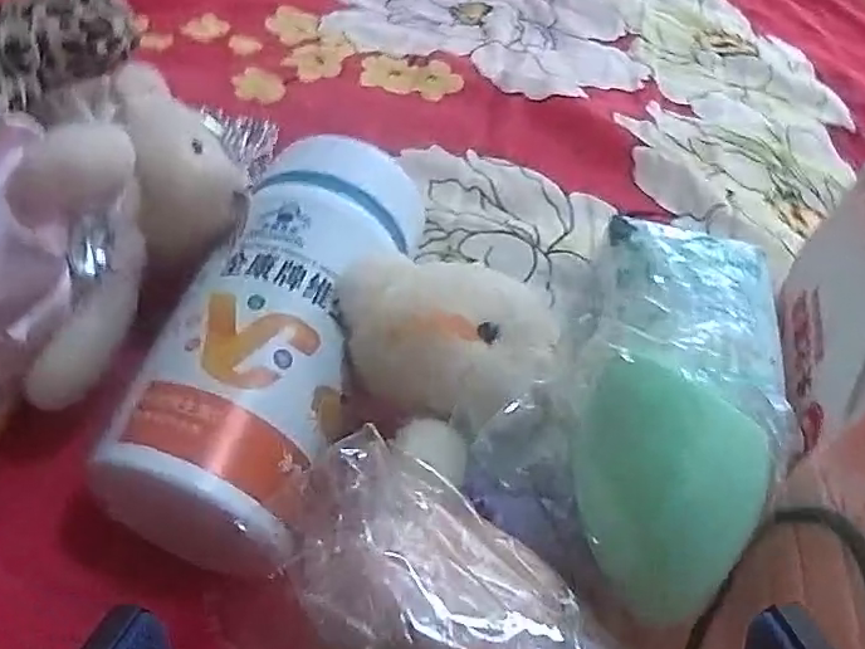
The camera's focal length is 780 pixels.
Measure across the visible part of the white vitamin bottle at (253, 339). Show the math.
Real size ≈ 4.1 cm
Edge pixels: (182, 299), (344, 390)
Apparent size = √((344 - 182)² + (390 - 299)²) = 186 px
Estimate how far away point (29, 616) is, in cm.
14.5
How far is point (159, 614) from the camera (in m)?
0.154
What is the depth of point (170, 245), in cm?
17.5
